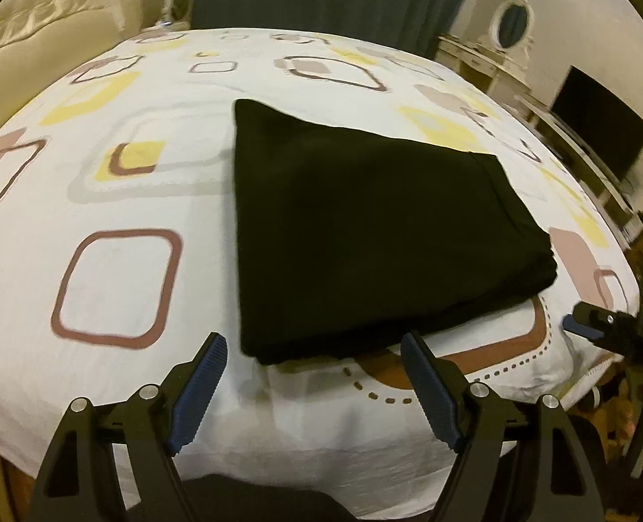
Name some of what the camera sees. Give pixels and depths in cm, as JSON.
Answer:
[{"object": "folded pants", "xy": [369, 233], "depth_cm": 16.2}]

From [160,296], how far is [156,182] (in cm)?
12.7

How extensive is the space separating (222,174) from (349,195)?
13.5 centimetres

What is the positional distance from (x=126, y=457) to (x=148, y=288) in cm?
11.4

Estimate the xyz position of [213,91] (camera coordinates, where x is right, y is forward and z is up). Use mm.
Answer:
(-180, 369, 287)

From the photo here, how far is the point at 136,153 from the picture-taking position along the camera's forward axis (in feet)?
0.797

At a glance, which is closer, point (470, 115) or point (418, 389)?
point (418, 389)

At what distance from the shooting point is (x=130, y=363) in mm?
128

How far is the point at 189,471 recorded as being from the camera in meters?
0.101

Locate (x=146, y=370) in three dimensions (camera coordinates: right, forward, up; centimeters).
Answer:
(-10.3, 12.8, -6.4)

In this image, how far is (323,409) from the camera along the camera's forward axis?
13.9 cm

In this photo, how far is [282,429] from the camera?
12.8 centimetres

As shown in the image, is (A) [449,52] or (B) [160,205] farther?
(A) [449,52]

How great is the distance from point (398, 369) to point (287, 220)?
0.115 metres

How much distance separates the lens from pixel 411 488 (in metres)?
0.115

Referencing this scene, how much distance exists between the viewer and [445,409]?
0.225ft

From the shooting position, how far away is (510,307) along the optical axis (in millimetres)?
209

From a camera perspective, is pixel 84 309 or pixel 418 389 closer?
pixel 418 389
